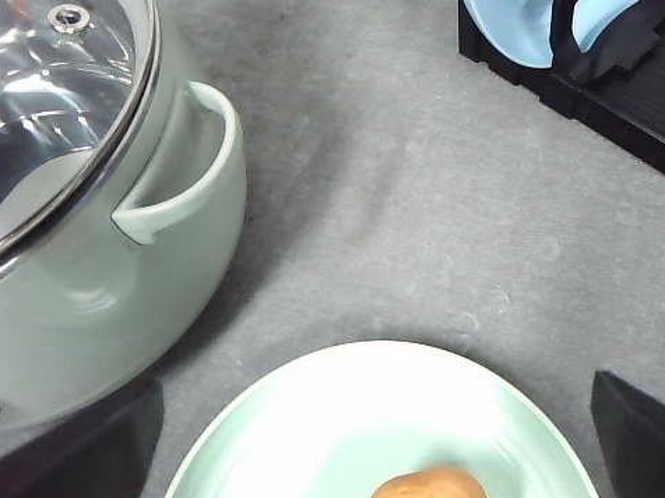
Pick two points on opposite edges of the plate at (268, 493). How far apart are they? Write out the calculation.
Real span ~ 17.9 cm
Edges: (183, 461), (579, 461)
Span in the image = 579 - 183 = 396 px
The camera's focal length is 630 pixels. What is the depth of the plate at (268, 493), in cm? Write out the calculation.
Distance = focal length * real span / span in the image = 630 * 17.9 / 396 = 28.5 cm
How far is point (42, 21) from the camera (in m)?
0.352
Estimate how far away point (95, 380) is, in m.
0.300
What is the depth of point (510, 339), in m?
0.332
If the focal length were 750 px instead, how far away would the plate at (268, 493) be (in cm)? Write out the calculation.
Distance = focal length * real span / span in the image = 750 * 17.9 / 396 = 33.9 cm
